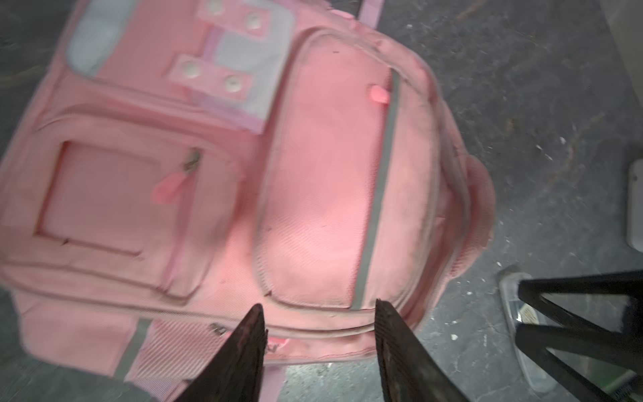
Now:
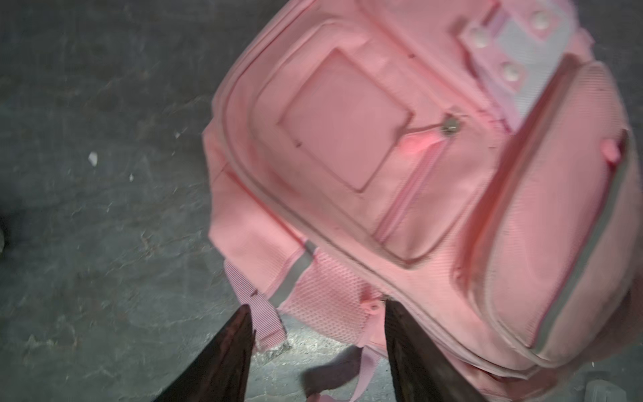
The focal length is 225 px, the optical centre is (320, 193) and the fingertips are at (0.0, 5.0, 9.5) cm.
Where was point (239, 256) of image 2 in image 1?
[69, 355]
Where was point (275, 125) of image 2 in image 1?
[33, 236]
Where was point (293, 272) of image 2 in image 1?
[135, 341]
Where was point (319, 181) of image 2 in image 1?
[94, 264]
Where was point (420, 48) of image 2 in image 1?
[142, 103]
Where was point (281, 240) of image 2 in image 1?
[111, 319]
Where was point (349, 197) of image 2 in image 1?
[130, 263]
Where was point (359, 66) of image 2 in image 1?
[95, 146]
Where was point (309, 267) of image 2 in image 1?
[150, 329]
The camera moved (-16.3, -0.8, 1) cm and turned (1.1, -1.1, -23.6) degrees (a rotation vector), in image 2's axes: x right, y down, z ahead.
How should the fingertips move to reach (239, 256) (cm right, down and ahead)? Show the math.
Same point in image 1: (69, 355)
Lens distortion: small
Without the rotation = (69, 355) rotated by (-1.1, 1.1, 23.6) degrees = (33, 245)
Disparity in x = 33 − 239 = -206 px
Pixels from centre = 33 − 320 = -287 px
Depth = (focal length × move right − pixels from centre × move ahead) ÷ disparity = (225 × (-16.3) − (-287) × 1) ÷ (-206) = (-3667.5 − (-287)) ÷ (-206) = -3380.5 ÷ (-206) = 16.4 cm
Right of the camera ≈ -5.9 cm
Down from the camera ≈ 4.3 cm
Offset = (right, down, depth) − fingertips = (-5.9, 4.3, 16.4) − (0.0, 5.0, 9.5) = (-5.9, -0.7, 6.9) cm
Is that point where the fingertips would close? no
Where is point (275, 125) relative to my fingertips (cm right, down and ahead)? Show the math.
Same point in image 1: (33, 236)
Lens distortion: small
Without the rotation = (33, 236) rotated by (-1.1, 1.1, 23.6) degrees = (50, 124)
Disparity in x = 50 − 275 = -225 px
Pixels from centre = 50 − 320 = -270 px
Depth = (focal length × move right − pixels from centre × move ahead) ÷ disparity = (225 × (-16.3) − (-270) × 1) ÷ (-225) = (-3667.5 − (-270)) ÷ (-225) = -3397.5 ÷ (-225) = 15.1 cm
Right of the camera ≈ -3.0 cm
Down from the camera ≈ -4.3 cm
Offset = (right, down, depth) − fingertips = (-3.0, -4.3, 15.1) − (0.0, 5.0, 9.5) = (-3.0, -9.3, 5.6) cm
Is that point where the fingertips would close? no
